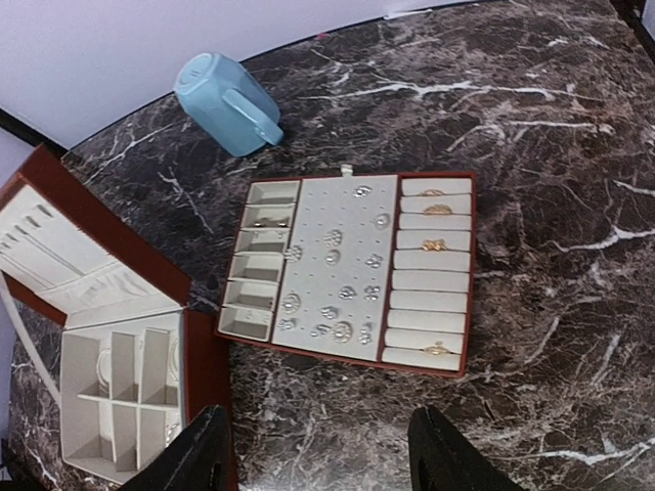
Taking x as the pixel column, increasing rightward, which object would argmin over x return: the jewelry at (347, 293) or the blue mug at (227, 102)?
The blue mug.

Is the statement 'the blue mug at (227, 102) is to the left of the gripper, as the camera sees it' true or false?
True.

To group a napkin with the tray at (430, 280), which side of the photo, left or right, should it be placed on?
Right.

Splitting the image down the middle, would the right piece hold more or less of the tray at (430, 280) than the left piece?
More.

